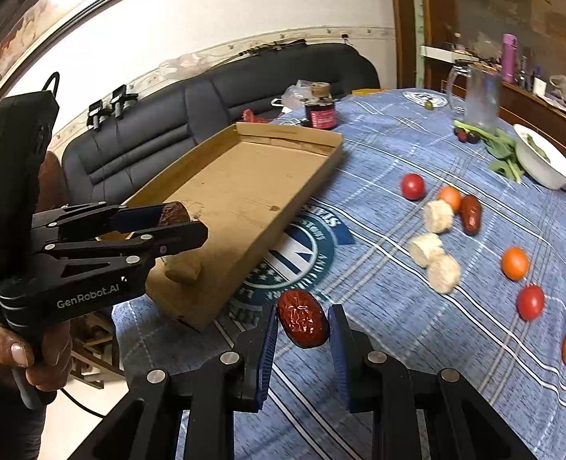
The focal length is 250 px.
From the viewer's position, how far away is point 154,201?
319mm

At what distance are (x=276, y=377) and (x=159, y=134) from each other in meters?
1.19

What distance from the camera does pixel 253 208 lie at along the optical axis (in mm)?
286

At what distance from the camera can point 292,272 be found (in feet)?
0.72

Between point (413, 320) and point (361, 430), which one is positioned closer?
point (361, 430)

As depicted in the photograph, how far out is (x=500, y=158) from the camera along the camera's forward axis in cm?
29.0

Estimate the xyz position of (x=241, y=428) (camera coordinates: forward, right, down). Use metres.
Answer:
(0.127, -0.032, 0.134)

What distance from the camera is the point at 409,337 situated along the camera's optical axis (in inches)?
6.10

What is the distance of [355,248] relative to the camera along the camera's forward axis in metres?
0.23

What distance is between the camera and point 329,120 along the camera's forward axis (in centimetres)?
41.5

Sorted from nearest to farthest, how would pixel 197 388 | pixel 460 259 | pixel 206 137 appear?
pixel 197 388, pixel 460 259, pixel 206 137

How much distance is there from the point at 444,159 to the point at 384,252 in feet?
0.71

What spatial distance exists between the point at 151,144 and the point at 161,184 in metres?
0.91

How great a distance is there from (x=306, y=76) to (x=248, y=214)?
113.2cm

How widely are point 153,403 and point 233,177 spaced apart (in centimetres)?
31.5

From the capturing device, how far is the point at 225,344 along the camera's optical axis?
178mm

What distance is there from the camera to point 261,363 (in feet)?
0.25

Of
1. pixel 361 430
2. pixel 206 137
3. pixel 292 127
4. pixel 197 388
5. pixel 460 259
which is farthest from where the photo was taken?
pixel 206 137

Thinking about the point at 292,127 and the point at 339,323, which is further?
the point at 292,127

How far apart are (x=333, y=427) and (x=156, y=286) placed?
0.20 metres

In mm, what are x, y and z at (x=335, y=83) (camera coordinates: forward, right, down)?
(1141, 267, -794)

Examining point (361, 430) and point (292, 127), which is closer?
point (361, 430)

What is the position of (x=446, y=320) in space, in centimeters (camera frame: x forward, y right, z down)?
(15.6, 13.0, 7.1)
